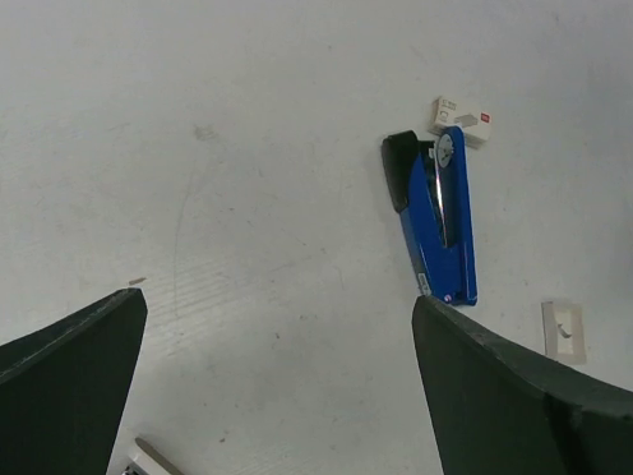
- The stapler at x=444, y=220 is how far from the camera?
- About 0.413 metres
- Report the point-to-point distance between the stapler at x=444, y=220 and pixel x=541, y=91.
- About 0.192 metres
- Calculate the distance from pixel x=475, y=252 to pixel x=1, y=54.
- About 0.416 metres
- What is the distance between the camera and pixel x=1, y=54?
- About 0.375 metres
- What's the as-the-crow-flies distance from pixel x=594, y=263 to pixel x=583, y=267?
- About 0.012 metres
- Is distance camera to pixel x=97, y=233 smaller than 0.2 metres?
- Nope
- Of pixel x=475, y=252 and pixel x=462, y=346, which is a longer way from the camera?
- Pixel x=475, y=252
